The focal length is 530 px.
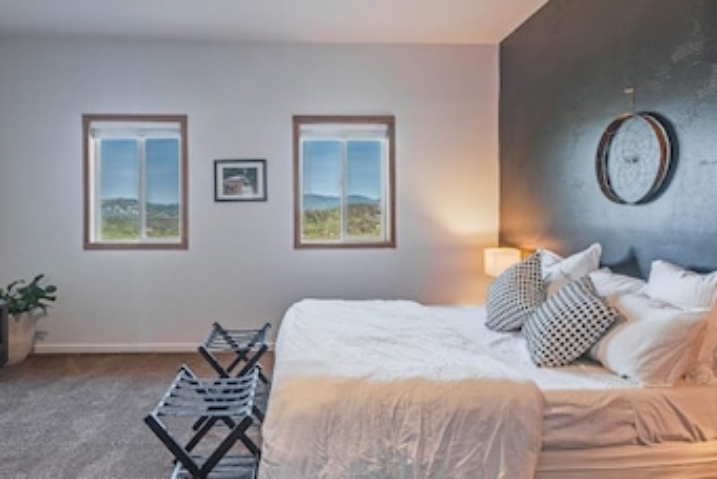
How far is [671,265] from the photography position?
2.67 meters

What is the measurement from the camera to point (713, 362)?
7.25ft

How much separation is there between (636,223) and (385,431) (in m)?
2.02

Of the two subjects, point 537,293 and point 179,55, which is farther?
point 179,55

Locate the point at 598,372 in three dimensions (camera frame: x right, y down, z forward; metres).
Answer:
(0.98, 0.56, 2.31)

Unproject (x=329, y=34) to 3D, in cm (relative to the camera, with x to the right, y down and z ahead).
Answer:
(-28, -175, 443)

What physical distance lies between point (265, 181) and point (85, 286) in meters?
1.84

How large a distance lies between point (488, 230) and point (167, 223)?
292 centimetres

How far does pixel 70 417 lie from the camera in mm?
3017

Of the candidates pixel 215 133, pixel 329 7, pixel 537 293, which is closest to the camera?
pixel 537 293

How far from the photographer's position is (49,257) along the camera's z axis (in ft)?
14.4

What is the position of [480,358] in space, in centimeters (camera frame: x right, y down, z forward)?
(52, 52, 238)

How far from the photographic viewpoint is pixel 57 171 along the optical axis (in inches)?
173

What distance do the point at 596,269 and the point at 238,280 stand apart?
284 centimetres

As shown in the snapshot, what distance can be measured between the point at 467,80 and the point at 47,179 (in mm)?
3859

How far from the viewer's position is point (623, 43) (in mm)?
3122

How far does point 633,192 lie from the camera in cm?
304

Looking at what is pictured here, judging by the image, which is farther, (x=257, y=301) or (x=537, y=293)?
(x=257, y=301)

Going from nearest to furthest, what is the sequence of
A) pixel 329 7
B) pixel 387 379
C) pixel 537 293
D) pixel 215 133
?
pixel 387 379 → pixel 537 293 → pixel 329 7 → pixel 215 133

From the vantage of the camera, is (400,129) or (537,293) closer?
(537,293)

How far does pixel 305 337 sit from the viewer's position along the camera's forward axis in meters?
2.61

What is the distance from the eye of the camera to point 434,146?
4.82 metres

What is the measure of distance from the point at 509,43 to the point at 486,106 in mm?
558
